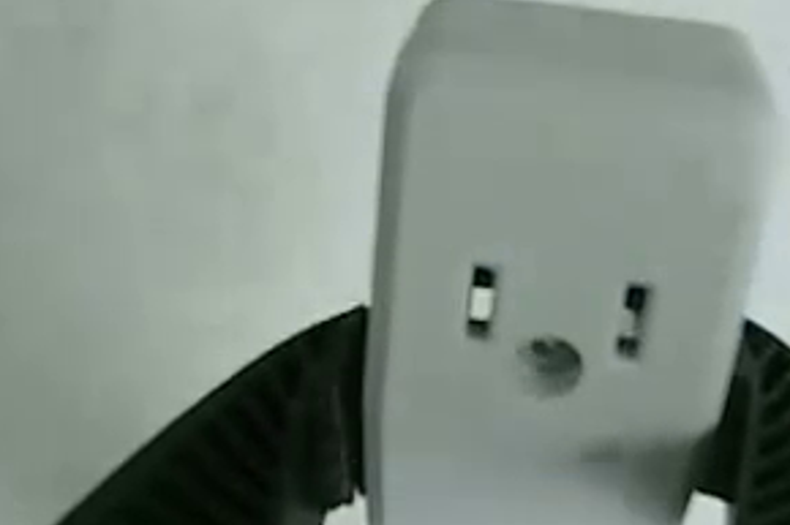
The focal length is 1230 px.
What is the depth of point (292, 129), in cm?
21.6
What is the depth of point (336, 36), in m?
0.207
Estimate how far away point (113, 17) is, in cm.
20.8
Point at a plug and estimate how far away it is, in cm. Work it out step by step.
Location: (576, 153)
Endpoints: (373, 295), (736, 337)
Size in pixels = sqrt((736 - 373)^2 + (337 - 295)^2) = 365 px
Actual size: about 3.3 cm
Distance from the camera = focal length * actual size / size in pixels = 1230 * 3.3 / 365 = 11.1 cm
